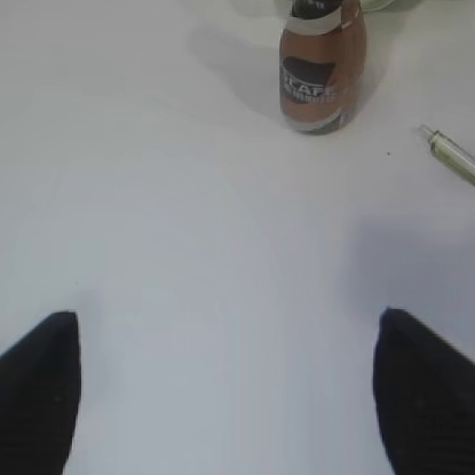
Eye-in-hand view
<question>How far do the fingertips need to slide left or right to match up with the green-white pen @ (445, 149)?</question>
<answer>right 16.1 cm</answer>
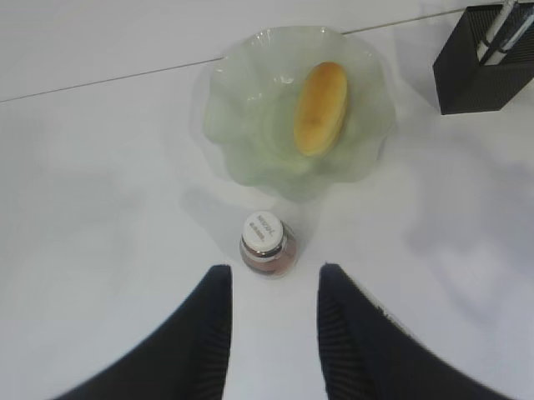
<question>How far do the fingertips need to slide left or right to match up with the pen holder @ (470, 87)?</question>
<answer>right 21.5 cm</answer>
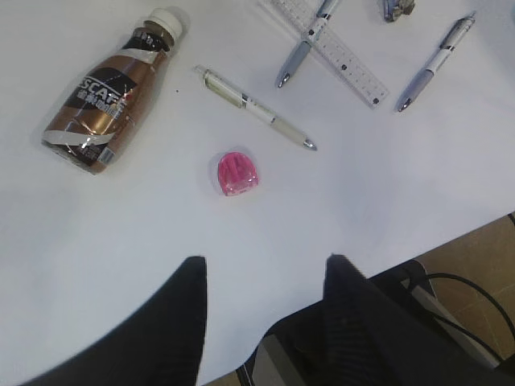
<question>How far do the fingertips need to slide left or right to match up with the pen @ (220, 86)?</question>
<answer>left 4.2 cm</answer>
